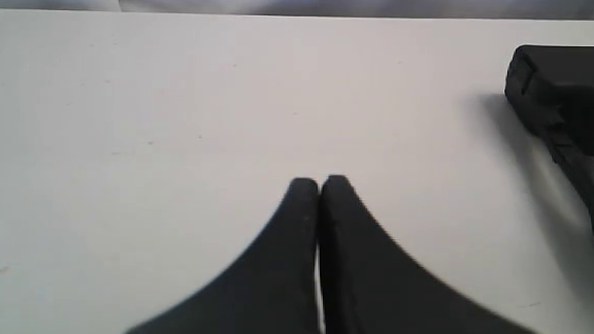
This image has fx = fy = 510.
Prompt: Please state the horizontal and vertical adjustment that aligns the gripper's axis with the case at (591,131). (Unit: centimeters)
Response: 21.9 cm right, then 9.8 cm down

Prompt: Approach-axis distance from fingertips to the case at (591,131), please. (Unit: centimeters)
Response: around 27.5 cm

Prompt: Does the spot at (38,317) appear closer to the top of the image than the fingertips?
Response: no

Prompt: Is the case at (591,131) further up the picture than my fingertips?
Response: yes

